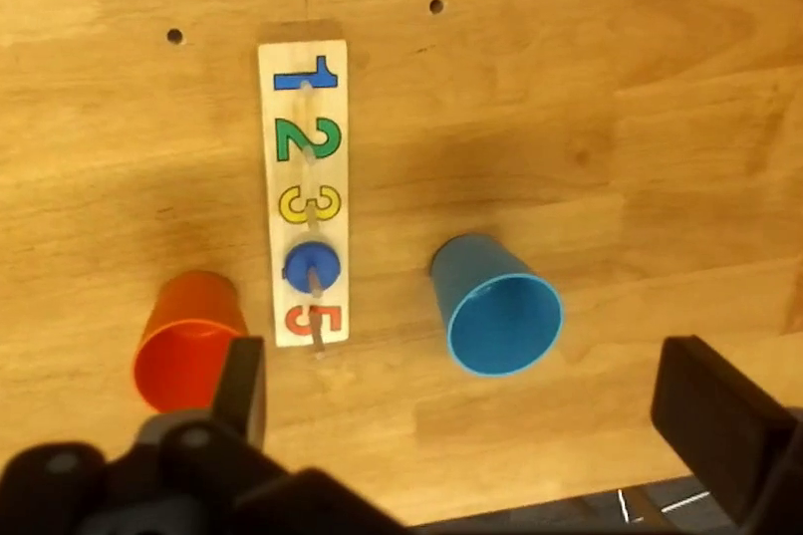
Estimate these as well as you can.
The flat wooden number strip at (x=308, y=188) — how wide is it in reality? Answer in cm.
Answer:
A gripper closing on the flat wooden number strip at (x=308, y=188) needs an opening of about 5.5 centimetres.
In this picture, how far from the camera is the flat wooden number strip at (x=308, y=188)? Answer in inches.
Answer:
The estimated depth of the flat wooden number strip at (x=308, y=188) from the camera is 19.2 inches.
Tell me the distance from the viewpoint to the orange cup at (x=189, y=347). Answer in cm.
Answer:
In camera coordinates, the orange cup at (x=189, y=347) has a depth of 53.0 centimetres.
